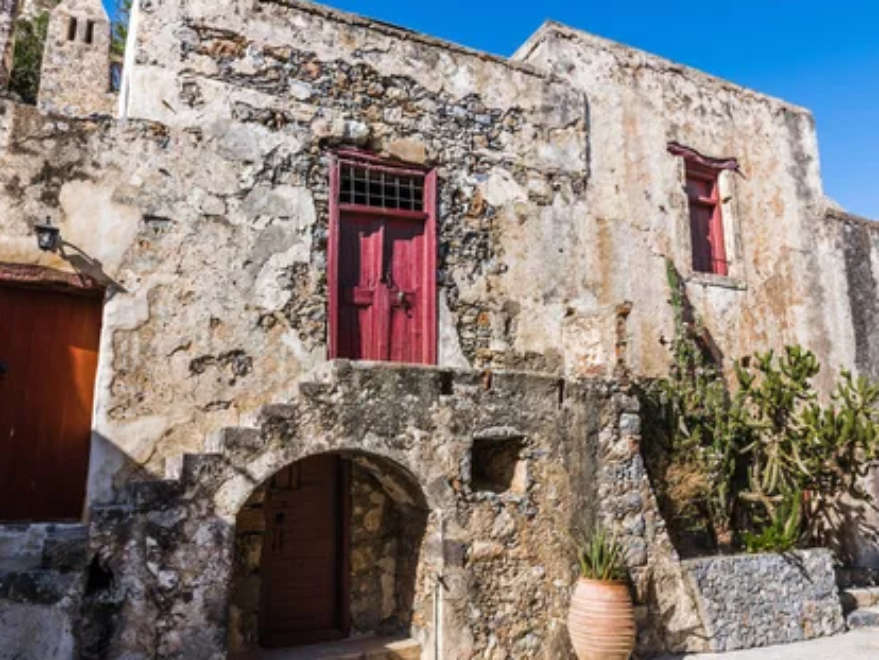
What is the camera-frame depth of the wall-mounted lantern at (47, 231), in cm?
589.8
